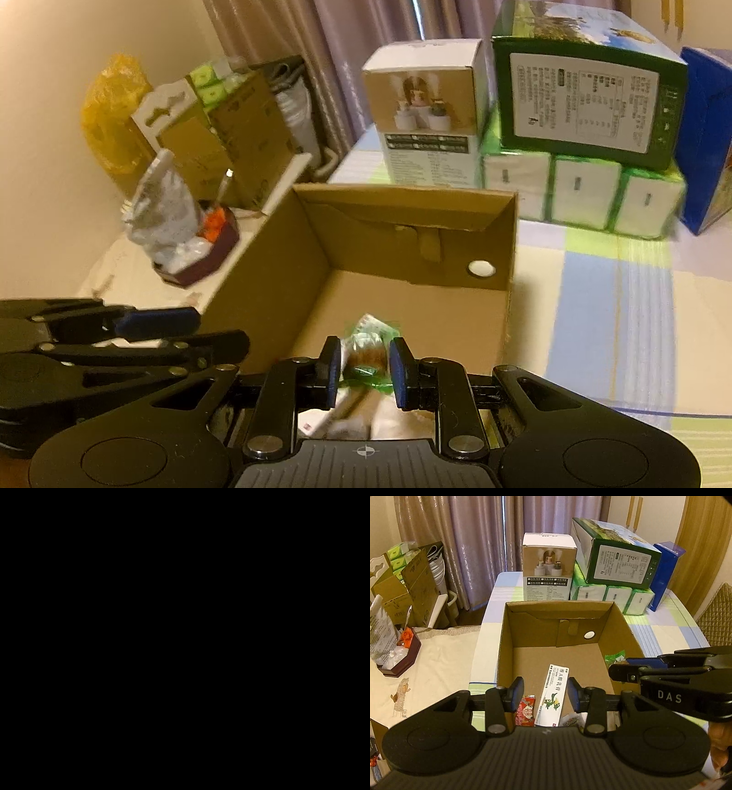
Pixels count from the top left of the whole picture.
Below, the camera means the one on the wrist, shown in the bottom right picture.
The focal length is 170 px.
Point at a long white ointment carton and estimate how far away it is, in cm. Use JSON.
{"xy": [552, 694], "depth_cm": 29.0}
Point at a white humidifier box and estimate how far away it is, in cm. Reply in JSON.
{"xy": [548, 568], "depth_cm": 40.6}
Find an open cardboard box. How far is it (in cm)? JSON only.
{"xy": [623, 622], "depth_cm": 28.3}
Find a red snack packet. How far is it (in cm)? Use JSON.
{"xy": [526, 711], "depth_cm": 27.8}
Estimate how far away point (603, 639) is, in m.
0.371
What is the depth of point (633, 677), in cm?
15.0
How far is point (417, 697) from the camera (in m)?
0.531
